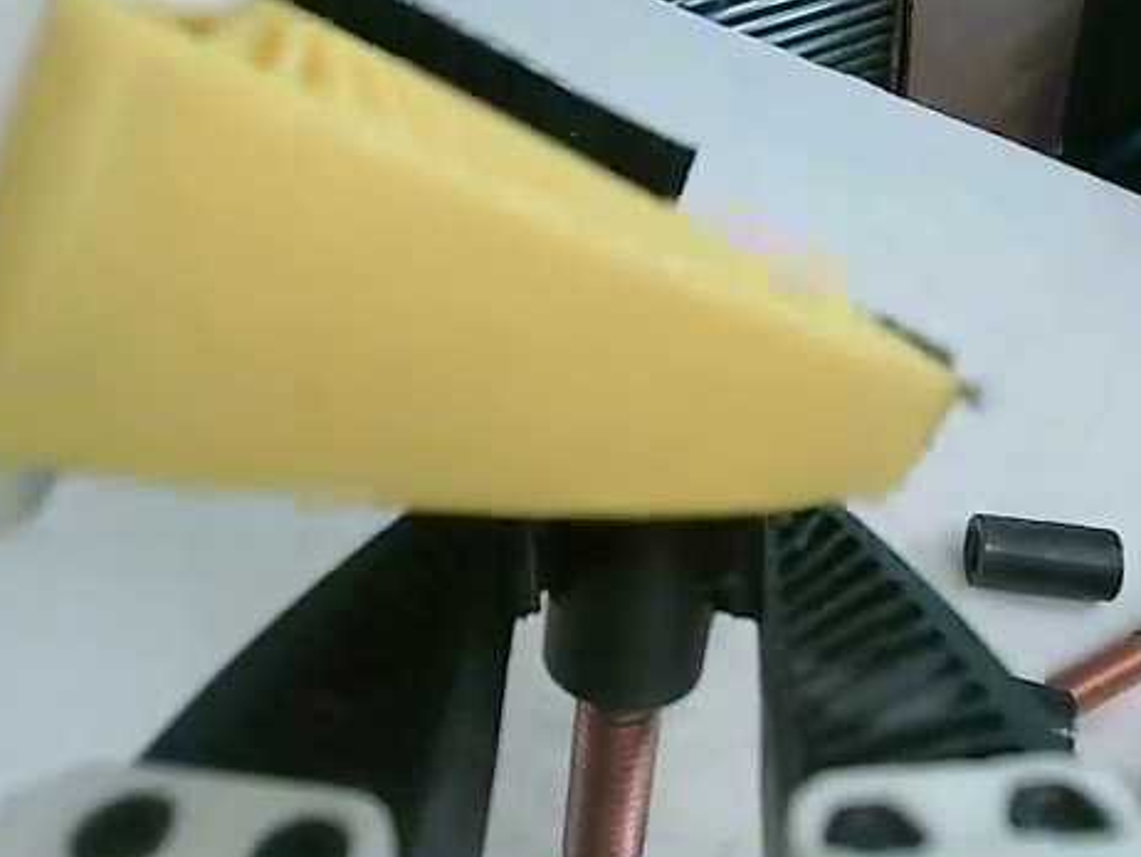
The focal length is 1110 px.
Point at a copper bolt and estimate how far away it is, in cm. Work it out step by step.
Position in the image: (606, 789)
Opposite edges: (569, 792), (650, 801)
Size in the image = sqrt((650 - 569)^2 + (801 - 792)^2) = 81 px
Physical size: about 1.0 cm
Distance from the camera = focal length * physical size / size in the image = 1110 * 1.0 / 81 = 13.7 cm
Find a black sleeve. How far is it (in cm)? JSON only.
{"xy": [631, 623], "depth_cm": 12.1}
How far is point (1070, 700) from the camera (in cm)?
23.4
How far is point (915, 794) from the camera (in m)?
0.08
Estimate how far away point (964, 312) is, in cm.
38.2
